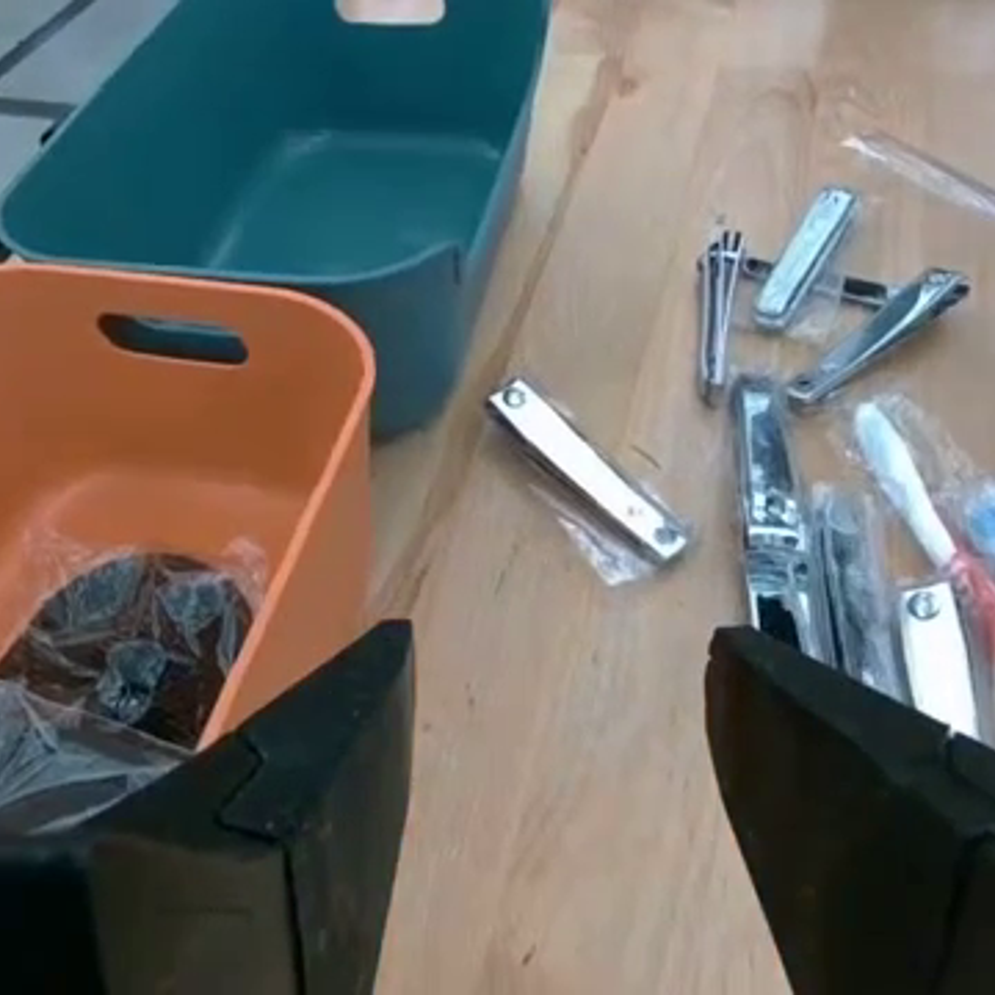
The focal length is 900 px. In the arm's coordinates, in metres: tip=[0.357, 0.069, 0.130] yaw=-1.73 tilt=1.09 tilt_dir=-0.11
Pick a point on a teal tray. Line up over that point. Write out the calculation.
Teal tray: at (288, 153)
Going straight down, the gripper lands at: (567, 955)
Error right in the picture ≈ -0.103 m
Error up in the picture ≈ 0.328 m
Picture right, in the arm's axes = (cos(yaw), sin(yaw)) = (cos(-1.73), sin(-1.73)) = (-0.159, -0.987)
Picture up, in the arm's axes = (-sin(yaw), cos(yaw)) = (0.987, -0.159)
Move = error right × picture right + error up × picture up = -0.103 × (-0.159, -0.987) + 0.328 × (0.987, -0.159) = (0.340, 0.050) m
Target = tip + move = (0.357, 0.069) + (0.340, 0.050) = (0.697, 0.119) m
Distance to move = √(0.340² + 0.050²) = 0.344 m
Lined up to begin with (within 0.02 m)? 0.344 ≥ 0.02, so no
